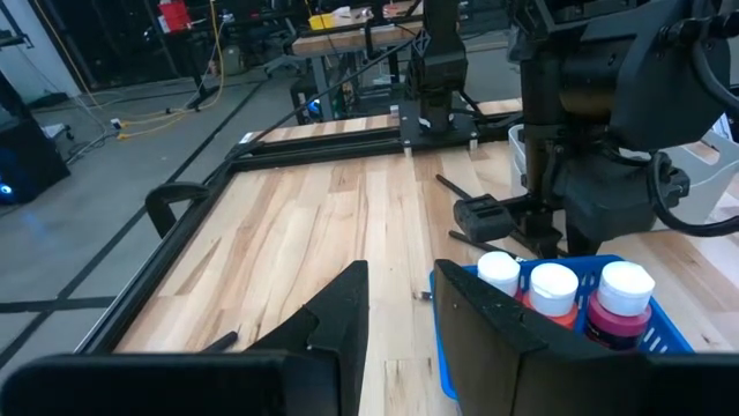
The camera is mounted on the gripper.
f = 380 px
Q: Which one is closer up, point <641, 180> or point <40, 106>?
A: point <641, 180>
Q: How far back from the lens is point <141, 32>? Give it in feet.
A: approx. 14.7 ft
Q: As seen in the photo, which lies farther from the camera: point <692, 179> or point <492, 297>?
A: point <692, 179>
